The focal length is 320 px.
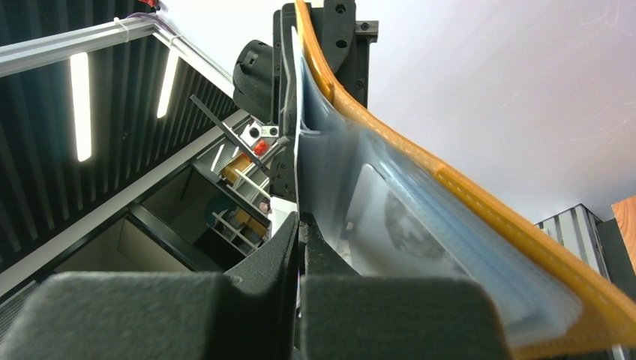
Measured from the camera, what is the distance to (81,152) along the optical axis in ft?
9.107

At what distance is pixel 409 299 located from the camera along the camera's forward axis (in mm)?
32

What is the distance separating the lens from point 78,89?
234.7 centimetres

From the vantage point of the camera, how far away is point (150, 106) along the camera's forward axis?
3365 mm

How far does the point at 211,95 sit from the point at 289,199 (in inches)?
167.39

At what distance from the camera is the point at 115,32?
0.653 meters

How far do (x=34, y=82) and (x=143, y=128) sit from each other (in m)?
1.308

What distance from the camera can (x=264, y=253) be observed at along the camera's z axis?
9.5cm

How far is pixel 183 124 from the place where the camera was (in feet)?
13.637

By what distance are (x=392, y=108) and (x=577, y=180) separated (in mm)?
342

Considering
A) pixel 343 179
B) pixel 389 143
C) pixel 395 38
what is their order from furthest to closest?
pixel 395 38
pixel 343 179
pixel 389 143

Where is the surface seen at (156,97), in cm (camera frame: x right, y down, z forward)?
(-166.6, -85.1, 337.2)

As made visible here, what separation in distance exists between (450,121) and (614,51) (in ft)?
0.765

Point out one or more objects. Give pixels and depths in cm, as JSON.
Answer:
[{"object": "credit card", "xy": [394, 221], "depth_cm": 12.0}]

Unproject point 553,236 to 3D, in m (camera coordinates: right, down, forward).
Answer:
(0.428, 0.105, 0.573)

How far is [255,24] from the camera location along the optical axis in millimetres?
641

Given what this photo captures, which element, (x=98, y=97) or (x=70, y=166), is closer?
(x=98, y=97)

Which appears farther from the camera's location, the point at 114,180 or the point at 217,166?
the point at 217,166
